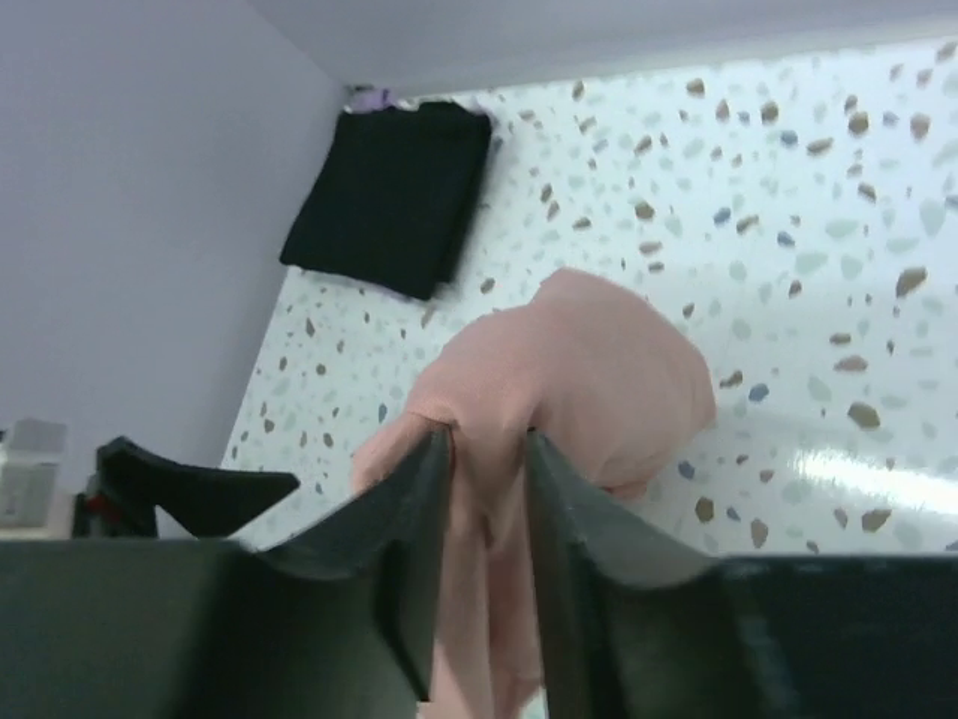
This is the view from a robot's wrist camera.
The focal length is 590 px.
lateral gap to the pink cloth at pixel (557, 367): Right: 20 mm
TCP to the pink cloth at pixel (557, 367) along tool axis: 26 mm
